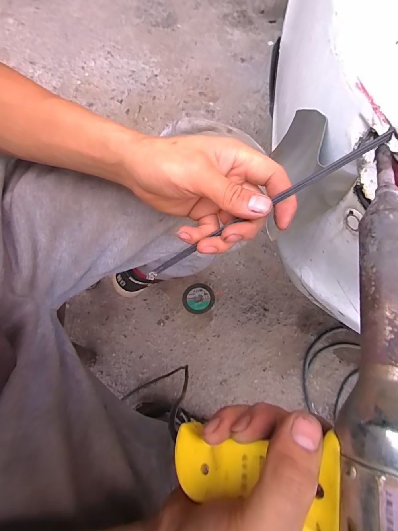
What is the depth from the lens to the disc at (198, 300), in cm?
78.0
